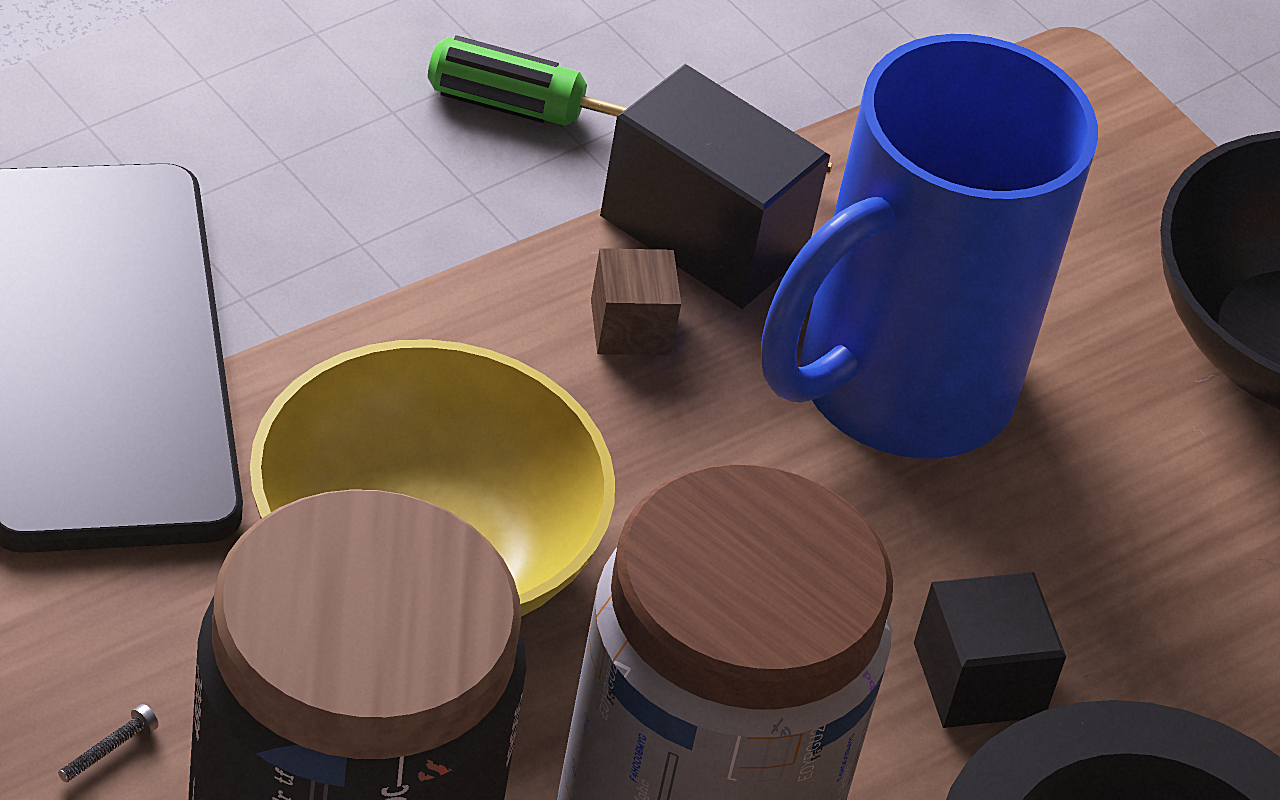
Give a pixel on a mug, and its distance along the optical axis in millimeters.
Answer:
[936, 248], 966 millimeters

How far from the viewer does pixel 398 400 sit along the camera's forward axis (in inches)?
39.18

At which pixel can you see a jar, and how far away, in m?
(358, 657), 0.801 m

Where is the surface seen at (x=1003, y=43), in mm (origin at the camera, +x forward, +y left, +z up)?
(993, -102, 100)

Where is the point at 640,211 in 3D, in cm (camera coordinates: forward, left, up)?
(106.3, 0.0, 5.7)

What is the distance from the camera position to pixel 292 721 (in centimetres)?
79.4

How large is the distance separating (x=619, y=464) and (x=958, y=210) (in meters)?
0.13

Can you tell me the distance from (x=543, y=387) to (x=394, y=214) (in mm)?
107

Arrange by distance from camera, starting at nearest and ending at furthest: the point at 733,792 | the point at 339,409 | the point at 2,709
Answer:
the point at 733,792 → the point at 2,709 → the point at 339,409

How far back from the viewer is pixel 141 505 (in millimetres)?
968

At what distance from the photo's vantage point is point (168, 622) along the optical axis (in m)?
0.95

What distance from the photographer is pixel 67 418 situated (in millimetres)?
985

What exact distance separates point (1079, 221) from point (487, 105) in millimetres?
188

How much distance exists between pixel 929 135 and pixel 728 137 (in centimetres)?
6.3

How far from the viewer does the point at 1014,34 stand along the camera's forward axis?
45.67 inches

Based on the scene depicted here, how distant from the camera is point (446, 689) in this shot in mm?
798

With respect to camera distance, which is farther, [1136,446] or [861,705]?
[1136,446]

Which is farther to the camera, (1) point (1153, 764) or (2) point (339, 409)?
(2) point (339, 409)

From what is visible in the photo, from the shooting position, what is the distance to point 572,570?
3.091 feet
